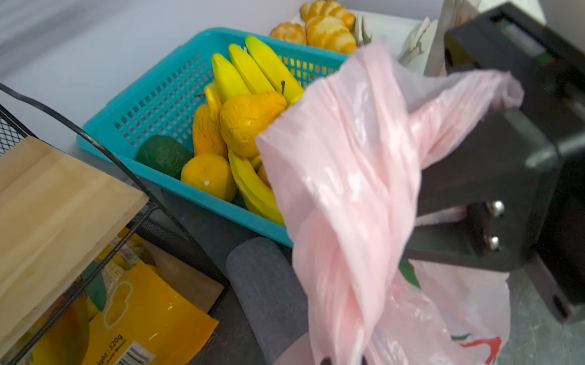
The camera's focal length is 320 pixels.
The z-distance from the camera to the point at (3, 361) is 20.8 cm.
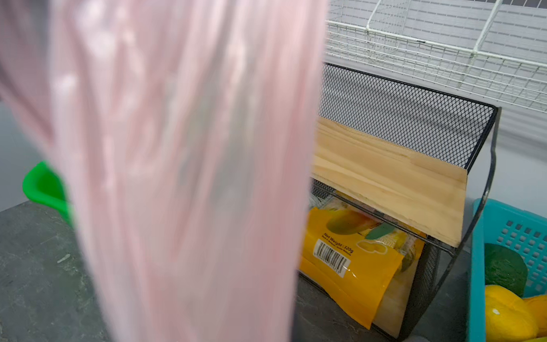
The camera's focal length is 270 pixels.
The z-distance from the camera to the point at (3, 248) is 39.3 cm.
